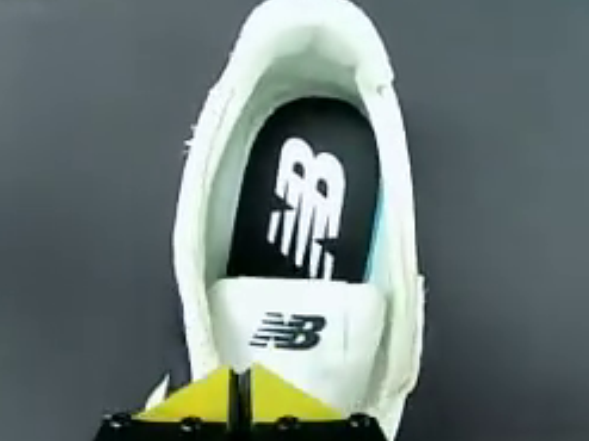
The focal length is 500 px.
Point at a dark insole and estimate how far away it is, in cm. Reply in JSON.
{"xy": [306, 222], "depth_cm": 20.2}
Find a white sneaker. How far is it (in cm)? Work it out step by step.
Pixel: (299, 72)
Edge pixels: (177, 215), (413, 215)
Span in the image = 413 - 177 = 236 px
Actual span ~ 8.0 cm
Depth = focal length * actual span / span in the image = 500 * 8.0 / 236 = 16.9 cm
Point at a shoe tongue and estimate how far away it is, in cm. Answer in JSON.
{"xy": [315, 346], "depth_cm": 13.5}
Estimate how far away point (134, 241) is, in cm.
24.8
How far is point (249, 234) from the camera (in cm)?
20.6
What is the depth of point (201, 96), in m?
0.261
